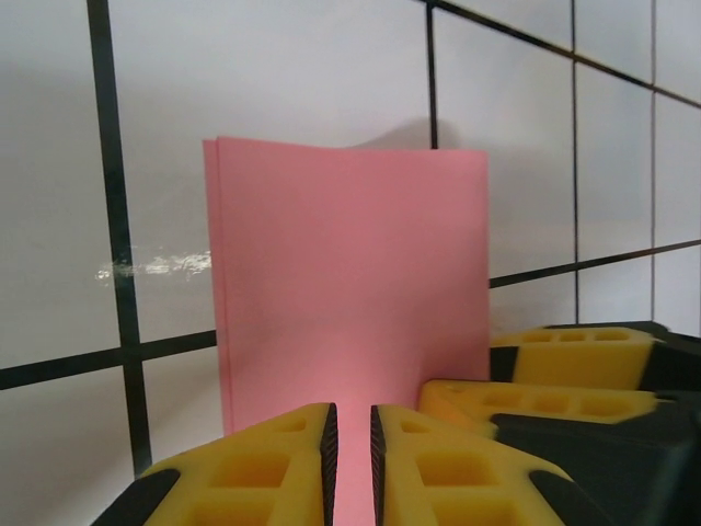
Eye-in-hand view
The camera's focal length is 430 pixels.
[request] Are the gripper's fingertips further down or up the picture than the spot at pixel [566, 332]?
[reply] In the picture, the gripper's fingertips appear further down.
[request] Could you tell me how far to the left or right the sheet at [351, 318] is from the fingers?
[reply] That's 0.1 centimeters left.
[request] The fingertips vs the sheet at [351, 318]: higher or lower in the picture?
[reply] In the picture, the fingertips appear lower than the sheet at [351, 318].
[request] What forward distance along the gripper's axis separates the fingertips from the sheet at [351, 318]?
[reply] 3.9 centimeters ahead.
